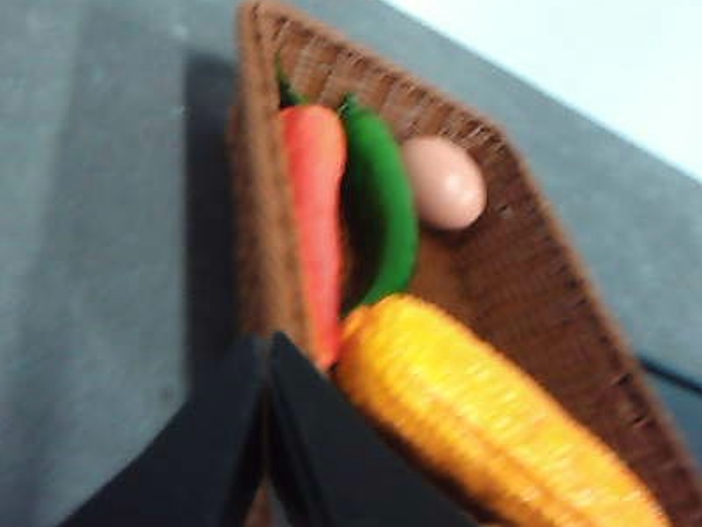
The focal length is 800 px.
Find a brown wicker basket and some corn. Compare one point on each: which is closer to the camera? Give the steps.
Brown wicker basket: at (508, 275), depth: about 42.2 cm
Corn: at (477, 422), depth: about 28.0 cm
Depths: 28.0 < 42.2
Answer: corn
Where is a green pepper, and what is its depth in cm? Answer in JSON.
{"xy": [380, 192], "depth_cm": 38.6}
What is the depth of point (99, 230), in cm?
32.3
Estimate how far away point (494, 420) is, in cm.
28.2
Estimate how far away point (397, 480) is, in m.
0.08
